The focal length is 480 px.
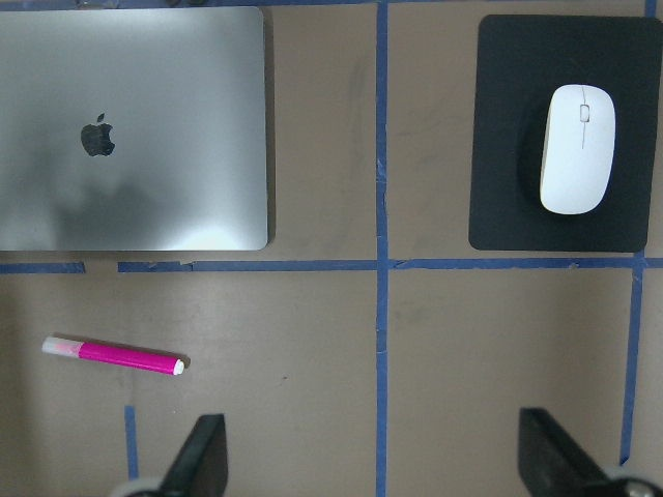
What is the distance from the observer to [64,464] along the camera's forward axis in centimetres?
47.8

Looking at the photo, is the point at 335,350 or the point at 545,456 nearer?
the point at 545,456

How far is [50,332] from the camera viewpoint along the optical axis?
462 millimetres

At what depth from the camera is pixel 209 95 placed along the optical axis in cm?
42.6

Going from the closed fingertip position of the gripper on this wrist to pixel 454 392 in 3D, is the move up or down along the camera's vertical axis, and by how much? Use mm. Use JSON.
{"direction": "down", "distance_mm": 81}

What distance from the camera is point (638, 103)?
0.427m

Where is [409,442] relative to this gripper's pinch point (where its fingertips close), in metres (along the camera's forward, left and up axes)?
(0.309, -0.062, -0.132)

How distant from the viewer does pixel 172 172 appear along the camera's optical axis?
435mm

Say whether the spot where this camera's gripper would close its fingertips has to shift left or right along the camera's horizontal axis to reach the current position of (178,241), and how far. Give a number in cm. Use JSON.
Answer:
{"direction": "left", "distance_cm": 15.4}

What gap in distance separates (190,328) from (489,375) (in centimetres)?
28.9

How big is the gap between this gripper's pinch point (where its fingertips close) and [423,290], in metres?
0.300

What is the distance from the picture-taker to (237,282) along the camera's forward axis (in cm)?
45.2

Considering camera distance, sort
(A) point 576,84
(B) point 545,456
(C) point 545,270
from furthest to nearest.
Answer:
(C) point 545,270, (A) point 576,84, (B) point 545,456

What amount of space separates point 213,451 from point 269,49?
14.77 inches

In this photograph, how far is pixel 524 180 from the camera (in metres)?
0.437

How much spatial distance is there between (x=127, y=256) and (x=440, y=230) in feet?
0.958

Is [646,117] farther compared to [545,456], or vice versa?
[646,117]

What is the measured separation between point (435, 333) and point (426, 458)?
12.5cm

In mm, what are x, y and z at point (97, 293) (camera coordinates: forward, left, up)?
(456, 223, -43)

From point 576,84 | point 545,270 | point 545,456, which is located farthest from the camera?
point 545,270

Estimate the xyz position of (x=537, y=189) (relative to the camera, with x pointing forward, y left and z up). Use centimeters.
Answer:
(43.7, -18.5, 5.3)

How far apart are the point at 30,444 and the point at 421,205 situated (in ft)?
1.474

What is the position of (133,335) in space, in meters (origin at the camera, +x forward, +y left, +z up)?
(0.461, 0.192, -0.084)

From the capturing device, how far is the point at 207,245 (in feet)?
1.452

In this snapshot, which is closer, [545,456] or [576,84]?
[545,456]

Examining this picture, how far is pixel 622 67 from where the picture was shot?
1.389ft
